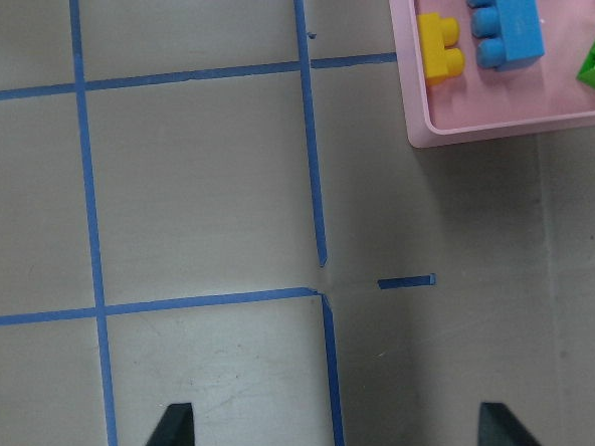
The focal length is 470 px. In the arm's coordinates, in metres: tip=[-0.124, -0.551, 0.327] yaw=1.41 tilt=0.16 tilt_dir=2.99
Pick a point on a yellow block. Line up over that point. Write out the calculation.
Yellow block: pixel (437, 32)
Going straight down, the gripper lands at: (318, 311)
Offset right in the picture ≈ 0.123 m
Offset up in the picture ≈ 0.275 m
Picture right, in the arm's axes = (cos(yaw), sin(yaw)) = (cos(1.41), sin(1.41)) = (0.160, 0.987)
Picture up, in the arm's axes = (-sin(yaw), cos(yaw)) = (-0.987, 0.160)
Move = offset right * picture right + offset up * picture up = 0.123 * (0.160, 0.987) + 0.275 * (-0.987, 0.160) = (-0.252, 0.165) m
New position = tip + move = (-0.124, -0.551) + (-0.252, 0.165) = (-0.376, -0.386) m
Length of the move = sqrt((-0.252)^2 + 0.165^2) = 0.301 m
Lined up to begin with (within 0.02 m)? 0.301 >= 0.02, so no
